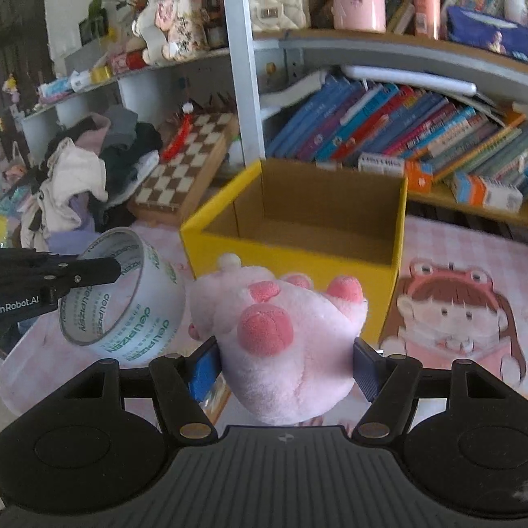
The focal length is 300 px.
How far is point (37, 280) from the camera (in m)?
0.123
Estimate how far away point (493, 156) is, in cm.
46.1
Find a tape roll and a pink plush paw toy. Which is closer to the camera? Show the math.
Tape roll: pixel (135, 301), depth ≈ 14.3 cm
Pink plush paw toy: pixel (281, 338), depth ≈ 10.5 cm
Comparison: 10.5 < 14.3
Closer: pink plush paw toy
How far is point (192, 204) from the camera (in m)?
0.542
